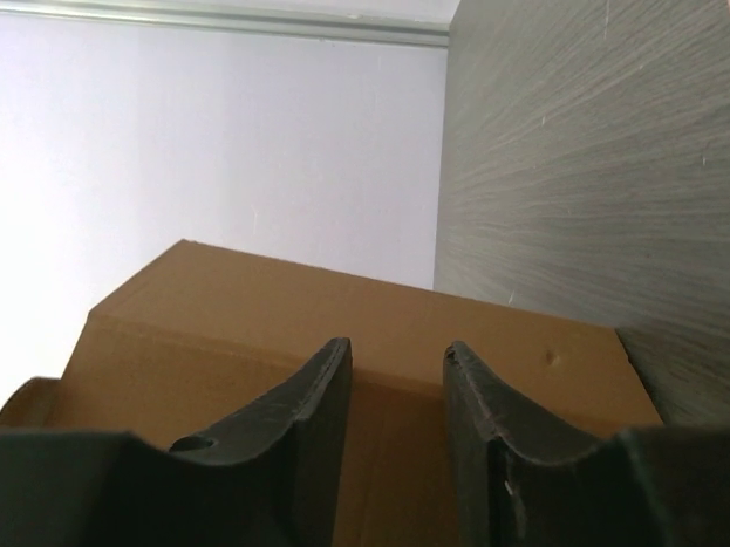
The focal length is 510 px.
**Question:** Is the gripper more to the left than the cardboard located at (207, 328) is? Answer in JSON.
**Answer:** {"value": false}

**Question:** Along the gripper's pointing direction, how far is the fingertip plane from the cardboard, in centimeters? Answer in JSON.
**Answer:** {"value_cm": 1.0}

